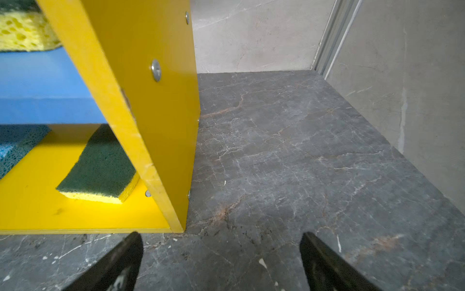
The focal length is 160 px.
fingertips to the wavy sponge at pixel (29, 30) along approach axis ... 3.9 cm
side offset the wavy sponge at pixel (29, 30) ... Left: 9.7 cm
